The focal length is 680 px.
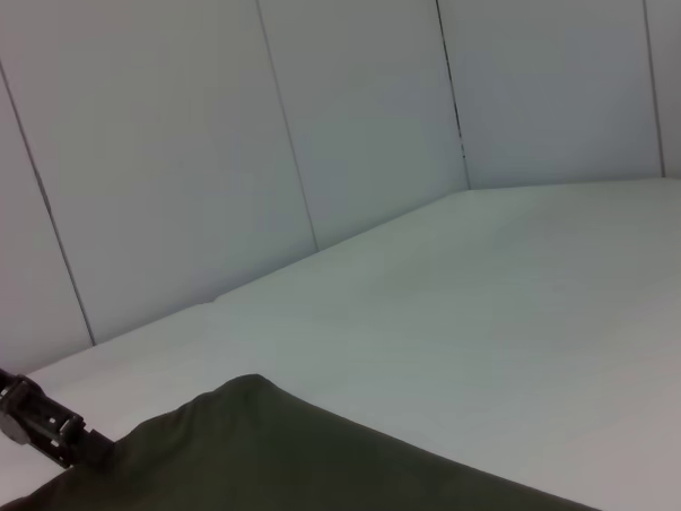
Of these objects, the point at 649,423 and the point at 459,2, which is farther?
the point at 459,2

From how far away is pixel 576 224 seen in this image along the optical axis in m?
0.92

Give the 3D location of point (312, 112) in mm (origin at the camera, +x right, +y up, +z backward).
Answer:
(-46, 235, -1123)

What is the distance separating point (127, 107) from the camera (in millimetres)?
927

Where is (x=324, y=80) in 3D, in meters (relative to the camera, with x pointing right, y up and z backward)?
(-0.026, 0.289, -1.133)

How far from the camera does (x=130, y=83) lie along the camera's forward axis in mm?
928

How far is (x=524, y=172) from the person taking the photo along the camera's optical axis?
4.068 ft

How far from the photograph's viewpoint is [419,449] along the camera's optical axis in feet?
1.49

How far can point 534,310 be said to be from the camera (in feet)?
2.16

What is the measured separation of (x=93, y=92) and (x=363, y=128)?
1.524 ft

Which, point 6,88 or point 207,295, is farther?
point 207,295

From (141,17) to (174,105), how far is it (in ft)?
0.40

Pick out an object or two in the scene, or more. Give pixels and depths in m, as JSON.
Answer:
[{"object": "shirt", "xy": [279, 466], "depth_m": 0.488}]

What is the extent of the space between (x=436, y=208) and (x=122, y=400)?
2.362 feet

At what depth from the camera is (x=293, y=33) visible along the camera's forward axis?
108.7 centimetres

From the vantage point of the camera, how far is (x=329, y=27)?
1.13 metres

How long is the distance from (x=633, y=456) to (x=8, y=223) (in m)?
0.74

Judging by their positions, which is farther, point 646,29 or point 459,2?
point 459,2
